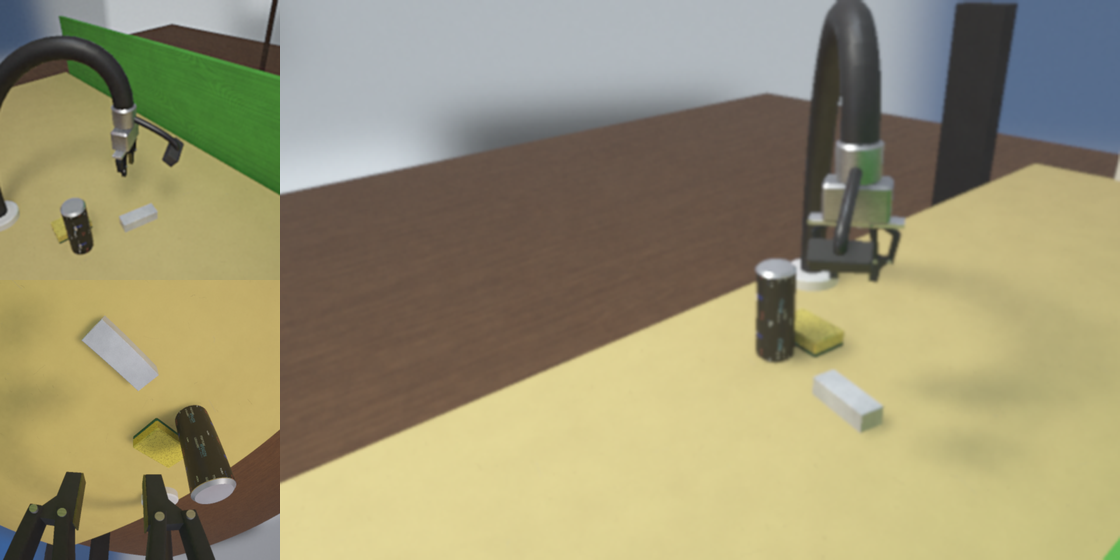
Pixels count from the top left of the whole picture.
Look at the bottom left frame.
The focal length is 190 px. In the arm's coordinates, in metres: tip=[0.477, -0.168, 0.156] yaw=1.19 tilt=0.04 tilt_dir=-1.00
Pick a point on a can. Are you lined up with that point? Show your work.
Can: at (203, 456)
Going straight down, the gripper lands at: (123, 370)
Error right in the image ≈ 0.091 m
Error up in the image ≈ -0.063 m
Image right, in the arm's axes = (cos(yaw), sin(yaw)) = (cos(1.19), sin(1.19)) = (0.372, 0.928)
Image up, in the arm's axes = (-sin(yaw), cos(yaw)) = (-0.928, 0.372)
Move = error right × image right + error up × image up = 0.091 × (0.372, 0.928) + (-0.063) × (-0.928, 0.372) = (0.092, 0.061) m
New position = tip + move = (0.477, -0.168) + (0.092, 0.061) = (0.569, -0.107) m
Distance to move = √(0.092² + 0.061²) = 0.110 m
Lined up (within 0.02 m)? 0.110 ≥ 0.02, so no
